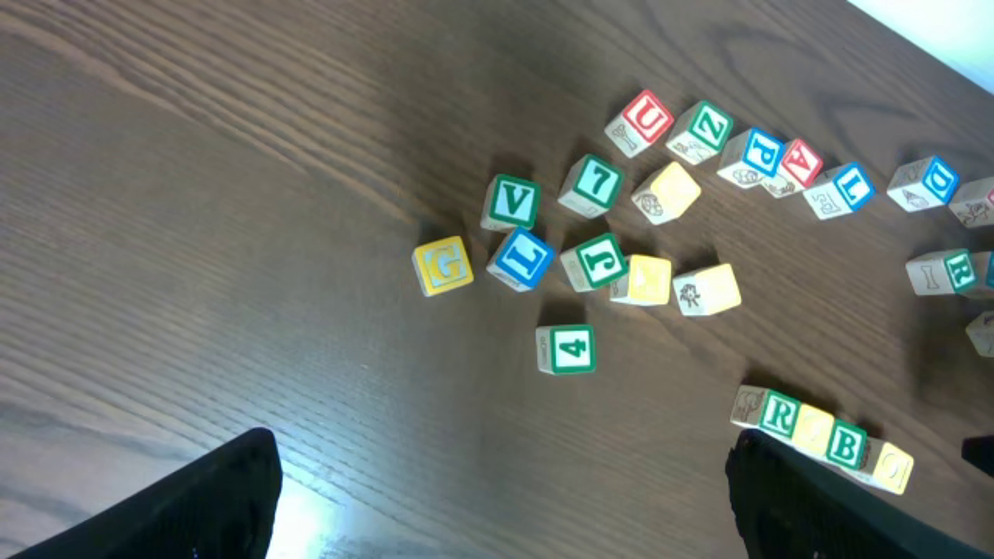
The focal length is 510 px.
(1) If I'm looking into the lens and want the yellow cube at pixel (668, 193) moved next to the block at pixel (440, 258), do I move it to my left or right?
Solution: right
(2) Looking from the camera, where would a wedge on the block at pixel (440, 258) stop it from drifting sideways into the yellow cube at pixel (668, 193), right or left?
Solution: right
